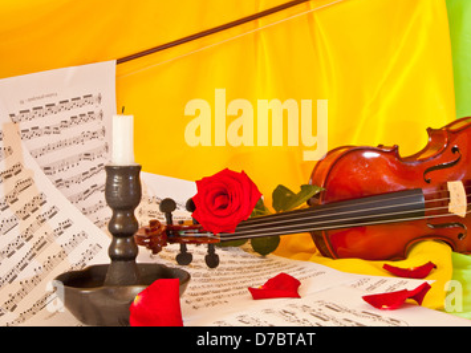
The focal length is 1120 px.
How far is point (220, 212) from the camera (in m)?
1.38
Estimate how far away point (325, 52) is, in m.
1.79
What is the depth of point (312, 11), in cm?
178.0
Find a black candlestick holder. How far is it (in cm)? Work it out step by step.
Position in the image: (122, 270)
Edge pixels: (102, 325), (138, 165)
Apparent span = √((138 - 102)² + (325 - 165)²) = 164 px
True span ≈ 18.4 cm
Depth = focal length · true span / apparent span = 1120 · 18.4 / 164 = 125.7 cm
